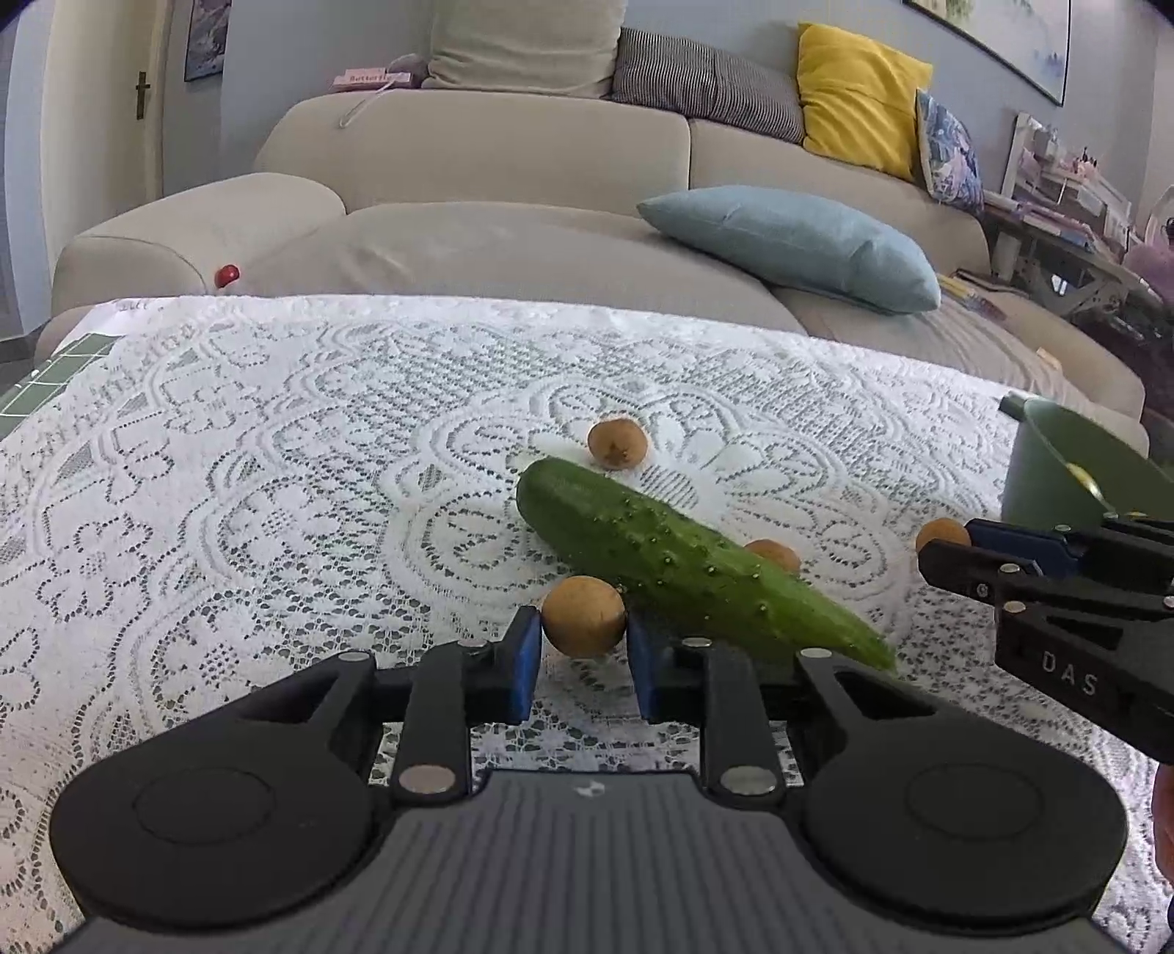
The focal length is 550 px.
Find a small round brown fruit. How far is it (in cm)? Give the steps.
Location: (585, 617)
Endpoints: (583, 577), (583, 658)
Size in the image = 658 - 577 = 81 px
Physical size: about 2.3 cm
Depth = focal length * physical size / size in the image = 550 * 2.3 / 81 = 15.6 cm
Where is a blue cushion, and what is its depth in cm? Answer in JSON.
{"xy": [792, 240], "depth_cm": 65.8}
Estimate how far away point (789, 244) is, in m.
0.662
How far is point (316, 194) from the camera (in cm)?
86.9
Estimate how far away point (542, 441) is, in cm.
28.3
